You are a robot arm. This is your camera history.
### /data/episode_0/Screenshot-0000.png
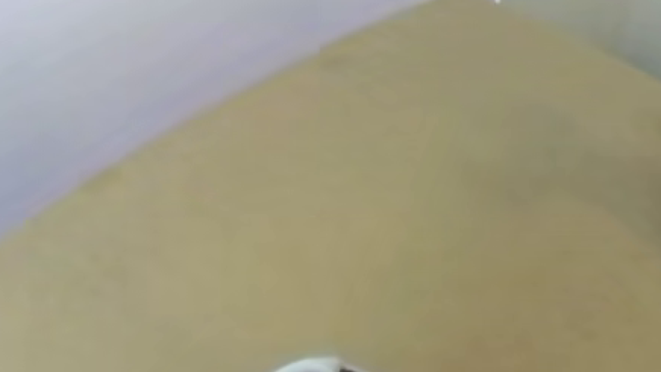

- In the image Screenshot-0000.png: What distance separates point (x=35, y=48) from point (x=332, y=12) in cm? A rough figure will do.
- Measured in 3D, the distance from point (x=35, y=48) to point (x=332, y=12) is 46cm.
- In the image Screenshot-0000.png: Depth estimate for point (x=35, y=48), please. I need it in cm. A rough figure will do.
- Point (x=35, y=48) has a depth from the camera of 53cm.
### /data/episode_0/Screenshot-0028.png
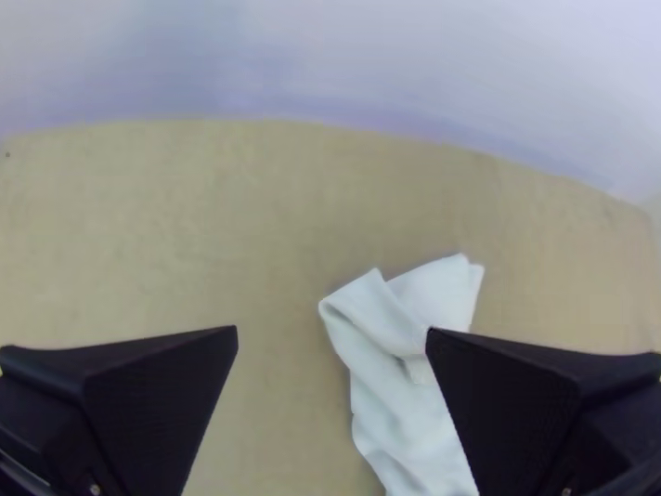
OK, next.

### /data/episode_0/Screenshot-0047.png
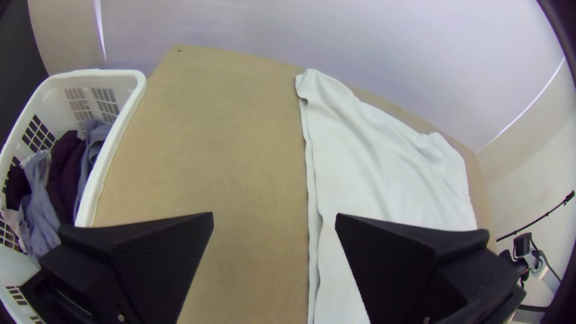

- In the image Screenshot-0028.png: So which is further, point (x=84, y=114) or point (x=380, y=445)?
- Seen from the camera, of point (x=84, y=114) and point (x=380, y=445) the further one is point (x=84, y=114).
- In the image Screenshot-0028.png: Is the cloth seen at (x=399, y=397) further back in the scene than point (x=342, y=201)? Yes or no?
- No
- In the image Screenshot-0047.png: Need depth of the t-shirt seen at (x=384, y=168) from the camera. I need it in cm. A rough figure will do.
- The camera sees the t-shirt seen at (x=384, y=168) at a depth of 35cm.
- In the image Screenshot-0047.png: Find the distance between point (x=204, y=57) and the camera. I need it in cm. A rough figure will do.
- Relative to the camera, point (x=204, y=57) sits at a depth of 38cm.
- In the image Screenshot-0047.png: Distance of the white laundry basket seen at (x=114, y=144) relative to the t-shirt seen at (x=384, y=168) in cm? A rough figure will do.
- The distance of the t-shirt seen at (x=384, y=168) from the white laundry basket seen at (x=114, y=144) is about 46cm.
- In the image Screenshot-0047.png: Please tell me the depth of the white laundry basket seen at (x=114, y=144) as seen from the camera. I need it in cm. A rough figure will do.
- Relative to the camera, the white laundry basket seen at (x=114, y=144) sits at a depth of 24cm.
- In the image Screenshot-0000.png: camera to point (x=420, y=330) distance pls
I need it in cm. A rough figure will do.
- The camera depth at point (x=420, y=330) is 38cm.
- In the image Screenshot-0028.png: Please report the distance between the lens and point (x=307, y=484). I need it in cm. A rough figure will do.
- The camera depth at point (x=307, y=484) is 20cm.
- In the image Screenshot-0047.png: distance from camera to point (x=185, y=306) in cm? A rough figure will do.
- The distance from the camera to point (x=185, y=306) comes out to 18cm.
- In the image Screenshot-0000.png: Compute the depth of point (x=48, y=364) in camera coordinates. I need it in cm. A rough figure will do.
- The camera sees point (x=48, y=364) at a depth of 37cm.
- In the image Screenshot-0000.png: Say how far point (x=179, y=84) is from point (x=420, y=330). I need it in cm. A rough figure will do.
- Point (x=179, y=84) and point (x=420, y=330) sit about 49cm from each other.
